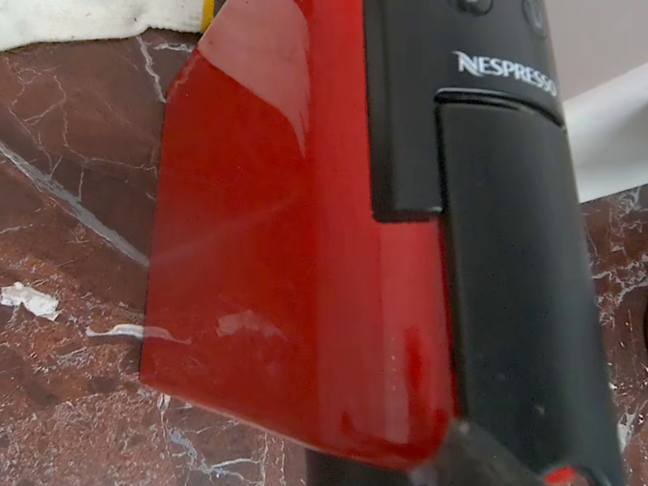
Question: Work out how far the surface at (198, 303) is from the camera's viewpoint. A rough figure will do.
Answer: Roughly 0.21 meters

Question: For my depth test, please say which of the surface at (480, 213) and the red machine at pixel (259, 198) is the farther object.
Answer: The red machine at pixel (259, 198)

Question: Tell me: the surface at (594, 245) or the surface at (415, 117), which is nearer the camera?
Answer: The surface at (415, 117)

Question: Distance from the red machine at pixel (259, 198) to the surface at (593, 97)? A rough figure will do.
Answer: Roughly 0.19 meters

Question: Tell me which of the surface at (598, 454) and the surface at (593, 97) is more distant from the lens.
Answer: The surface at (593, 97)

Question: Tell me the distance from the viewpoint to the surface at (122, 298). A rough figure will do.
Answer: Roughly 0.26 meters

